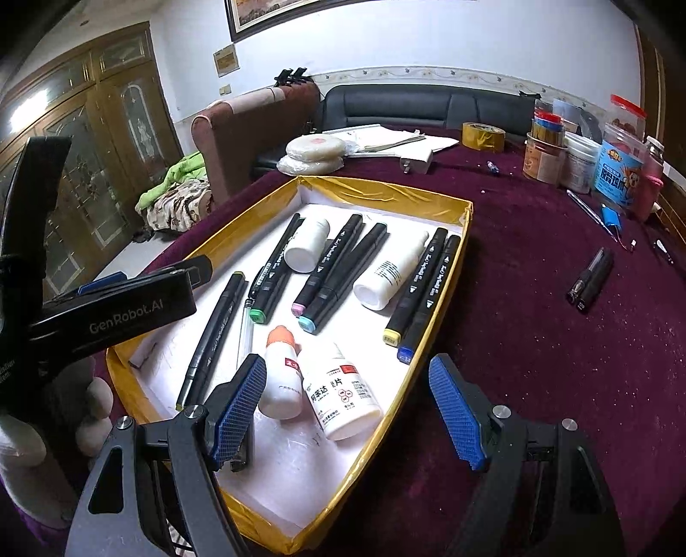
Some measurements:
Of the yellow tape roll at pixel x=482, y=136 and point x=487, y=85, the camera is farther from point x=487, y=85.
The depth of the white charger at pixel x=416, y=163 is 38.6cm.
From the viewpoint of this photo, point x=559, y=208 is 29.6cm away.
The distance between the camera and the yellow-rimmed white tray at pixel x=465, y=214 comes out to 23.2cm.
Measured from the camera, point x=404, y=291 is 20.4cm away.
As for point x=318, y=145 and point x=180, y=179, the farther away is point x=180, y=179.
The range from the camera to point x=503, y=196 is 32.5cm.
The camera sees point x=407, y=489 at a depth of 11.6cm.
